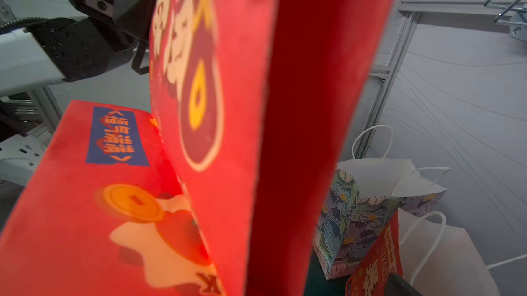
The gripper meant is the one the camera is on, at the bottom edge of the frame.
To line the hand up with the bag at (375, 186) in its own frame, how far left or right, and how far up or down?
right 0.205 metres, down 0.144 metres

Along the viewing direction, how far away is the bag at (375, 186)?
around 0.461 metres

